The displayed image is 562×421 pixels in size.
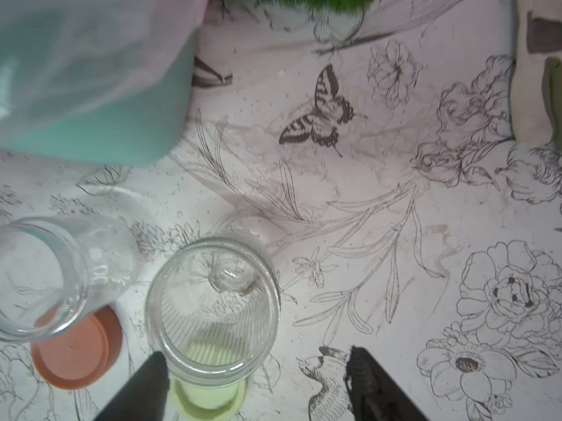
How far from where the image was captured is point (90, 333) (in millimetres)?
256

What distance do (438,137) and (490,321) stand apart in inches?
7.27

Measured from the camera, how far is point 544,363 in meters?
0.303

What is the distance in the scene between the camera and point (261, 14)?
284 mm

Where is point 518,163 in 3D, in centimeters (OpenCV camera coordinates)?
(24.2, -4.5, 30.2)

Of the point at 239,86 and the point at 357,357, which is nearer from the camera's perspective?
the point at 357,357

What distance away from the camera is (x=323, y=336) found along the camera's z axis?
0.948 feet

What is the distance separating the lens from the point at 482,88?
0.981 feet

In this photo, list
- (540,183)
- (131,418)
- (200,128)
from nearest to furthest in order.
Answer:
(131,418) → (200,128) → (540,183)

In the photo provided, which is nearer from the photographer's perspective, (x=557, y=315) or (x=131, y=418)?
(x=131, y=418)

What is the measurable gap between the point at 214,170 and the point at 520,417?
39.5 centimetres

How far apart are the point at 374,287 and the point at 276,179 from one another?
14.6 cm

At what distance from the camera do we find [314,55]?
288 mm

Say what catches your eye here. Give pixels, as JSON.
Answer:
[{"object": "ribbed jar", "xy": [213, 310]}]

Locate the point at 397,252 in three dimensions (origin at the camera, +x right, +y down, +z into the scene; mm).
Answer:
(119, 41, 294)

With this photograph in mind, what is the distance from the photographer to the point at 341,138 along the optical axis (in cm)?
29.0

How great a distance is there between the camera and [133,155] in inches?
8.94

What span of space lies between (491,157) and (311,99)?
7.60 inches
